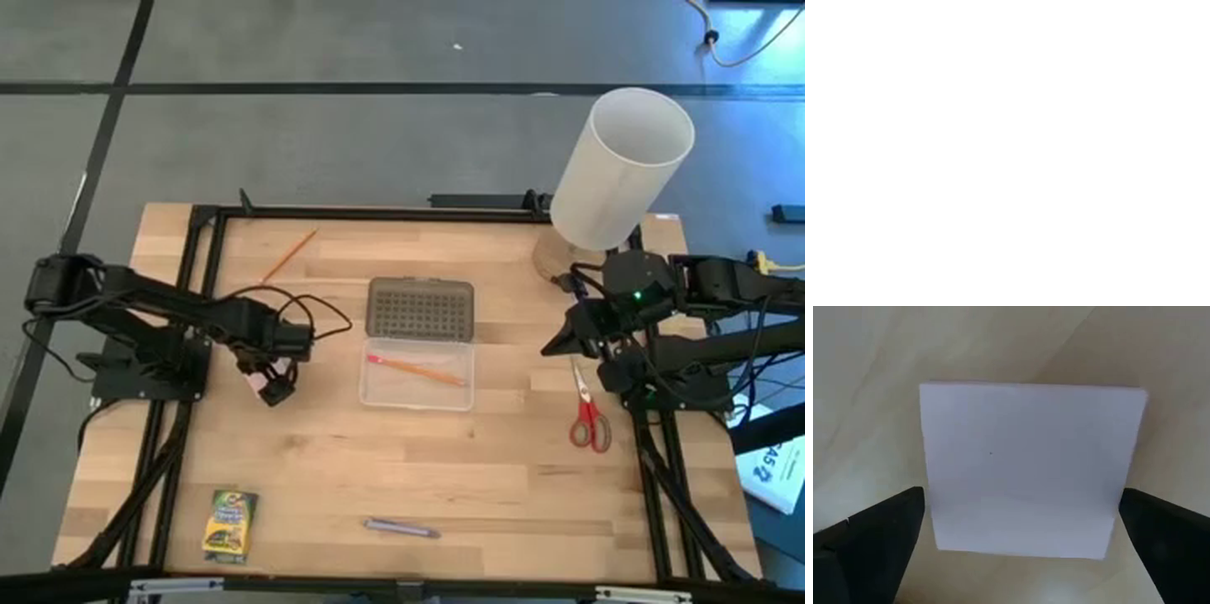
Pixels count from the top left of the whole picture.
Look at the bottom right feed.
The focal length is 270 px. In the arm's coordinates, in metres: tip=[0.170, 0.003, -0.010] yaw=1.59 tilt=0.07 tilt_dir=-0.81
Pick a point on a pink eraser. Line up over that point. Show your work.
Pink eraser: pixel (1027, 467)
Where the gripper would land: (1020, 504)
Error right in the picture ≈ 0.002 m
Error up in the picture ≈ 0.018 m
Picture right, in the arm's axes = (cos(yaw), sin(yaw)) = (cos(1.59), sin(1.59)) = (-0.019, 1.000)
Picture up, in the arm's axes = (-sin(yaw), cos(yaw)) = (-1.000, -0.019)
Move = error right × picture right + error up × picture up = 0.002 × (-0.019, 1.000) + 0.018 × (-1.000, -0.019) = (-0.018, 0.002) m
New position = tip + move = (0.170, 0.003) + (-0.018, 0.002) = (0.152, 0.005) m
Length of the move = √((-0.018)² + 0.002²) = 0.018 m
Lined up already (within 0.02 m)? 0.018 < 0.02, so yes
